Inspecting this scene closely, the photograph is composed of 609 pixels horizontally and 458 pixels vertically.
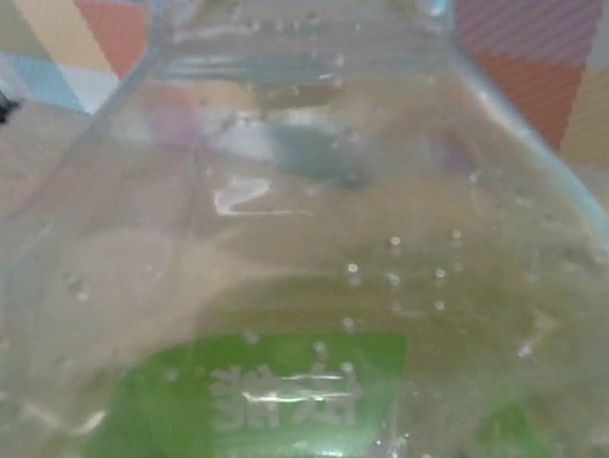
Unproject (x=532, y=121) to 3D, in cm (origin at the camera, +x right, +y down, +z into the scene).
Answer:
(16.7, -7.8, 40.9)

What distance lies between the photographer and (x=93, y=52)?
22.58 inches

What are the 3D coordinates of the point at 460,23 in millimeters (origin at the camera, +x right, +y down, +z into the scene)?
(103, -134, 371)

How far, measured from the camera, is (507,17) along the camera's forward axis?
13.94 inches

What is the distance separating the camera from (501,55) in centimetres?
37.8

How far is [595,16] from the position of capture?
0.330 meters

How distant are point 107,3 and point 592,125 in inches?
16.32

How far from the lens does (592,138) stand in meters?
0.399

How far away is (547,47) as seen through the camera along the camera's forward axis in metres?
0.359

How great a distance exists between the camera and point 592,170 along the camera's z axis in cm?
42.1

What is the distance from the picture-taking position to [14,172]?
2.125ft

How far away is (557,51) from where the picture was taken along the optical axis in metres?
0.358

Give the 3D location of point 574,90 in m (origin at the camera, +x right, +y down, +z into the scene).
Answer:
(0.181, -0.092, 0.375)
